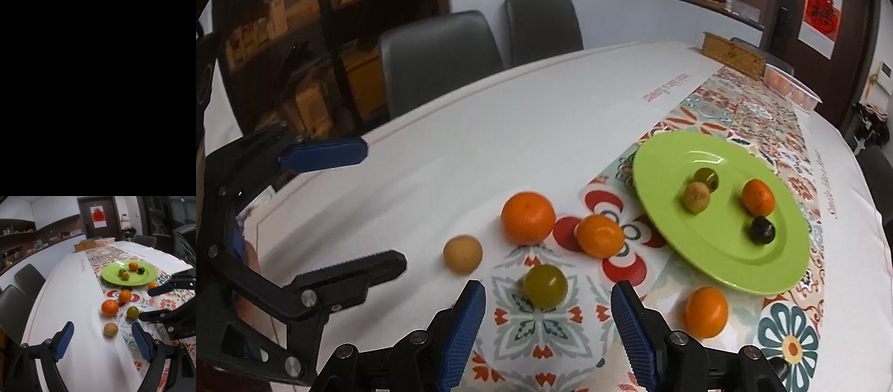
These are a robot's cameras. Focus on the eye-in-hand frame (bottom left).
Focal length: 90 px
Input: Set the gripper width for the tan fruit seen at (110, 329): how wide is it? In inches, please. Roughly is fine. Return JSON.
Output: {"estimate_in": 1}
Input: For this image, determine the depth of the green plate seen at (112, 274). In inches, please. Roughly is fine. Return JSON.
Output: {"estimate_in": 14}
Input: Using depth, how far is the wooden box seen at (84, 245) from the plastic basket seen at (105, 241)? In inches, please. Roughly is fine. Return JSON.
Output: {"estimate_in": 10}
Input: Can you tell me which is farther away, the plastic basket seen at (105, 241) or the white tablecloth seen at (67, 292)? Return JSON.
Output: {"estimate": "plastic basket"}
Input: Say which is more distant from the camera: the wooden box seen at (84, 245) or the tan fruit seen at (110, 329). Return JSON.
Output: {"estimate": "wooden box"}
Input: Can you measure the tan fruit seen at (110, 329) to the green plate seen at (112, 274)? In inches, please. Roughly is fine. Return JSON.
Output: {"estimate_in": 10}
